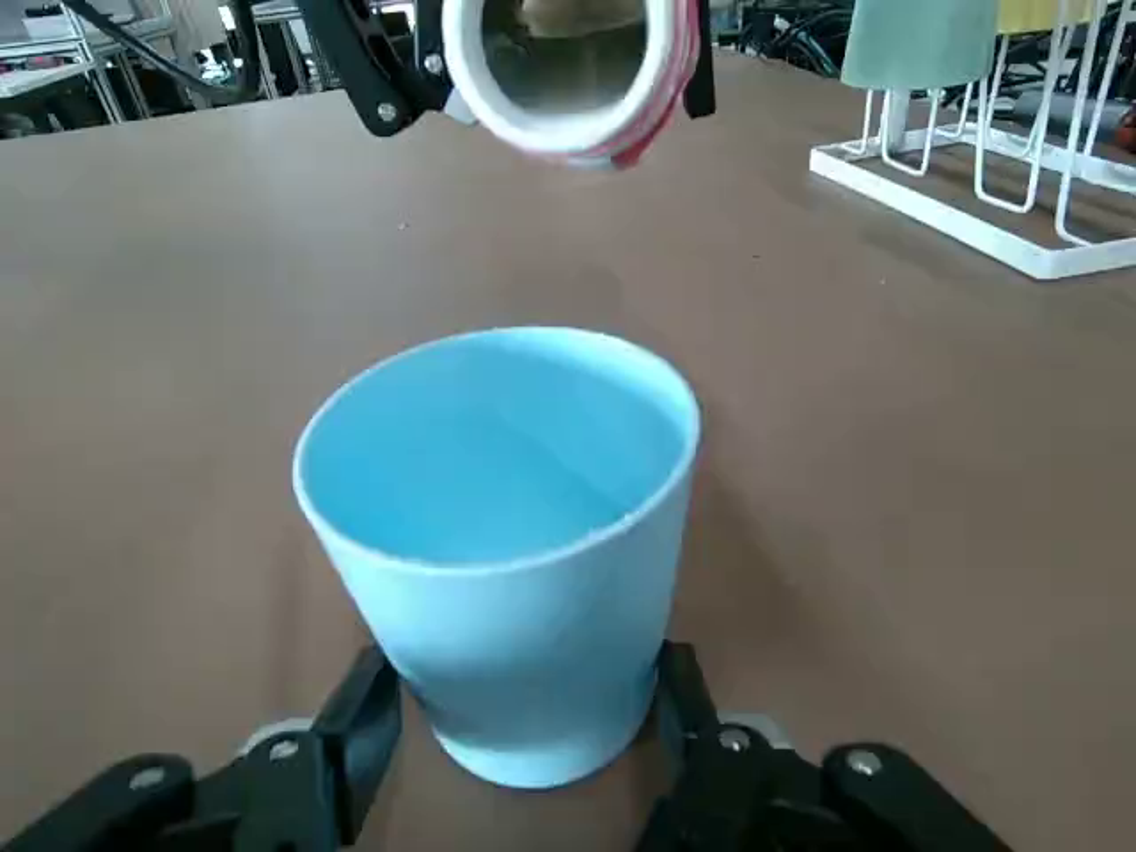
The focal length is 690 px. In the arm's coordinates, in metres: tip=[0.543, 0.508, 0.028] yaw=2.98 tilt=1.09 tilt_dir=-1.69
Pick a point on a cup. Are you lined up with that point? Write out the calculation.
Cup: pixel (508, 535)
Going straight down, the gripper lands at: (545, 729)
Offset right in the picture ~ -0.007 m
Offset up in the picture ~ 0.035 m
Picture right, in the arm's axes = (cos(yaw), sin(yaw)) = (cos(2.98), sin(2.98)) = (-0.987, 0.161)
Picture up, in the arm's axes = (-sin(yaw), cos(yaw)) = (-0.161, -0.987)
Move = offset right * picture right + offset up * picture up = -0.007 * (-0.987, 0.161) + 0.035 * (-0.161, -0.987) = (0.001, -0.036) m
Goal = tip + move = (0.543, 0.508) + (0.001, -0.036) = (0.544, 0.472) m
Length of the move = sqrt(0.001**2 + (-0.036)**2) = 0.036 m
Lined up (within 0.02 m)? 0.036 >= 0.02, so no
